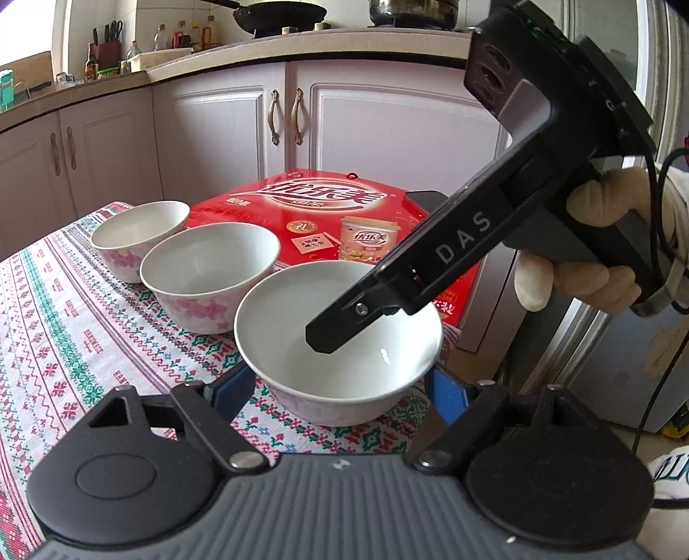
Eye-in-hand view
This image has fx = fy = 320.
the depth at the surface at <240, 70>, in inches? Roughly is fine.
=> Looks like 26 inches.
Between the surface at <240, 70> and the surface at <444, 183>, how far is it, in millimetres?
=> Close to 594 millimetres.
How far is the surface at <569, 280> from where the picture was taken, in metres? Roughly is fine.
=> It's about 0.13 metres away.
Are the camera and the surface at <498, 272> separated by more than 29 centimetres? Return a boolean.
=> True
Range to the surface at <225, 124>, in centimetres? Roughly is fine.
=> Somewhere near 79 centimetres.
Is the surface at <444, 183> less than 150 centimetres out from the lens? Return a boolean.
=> True
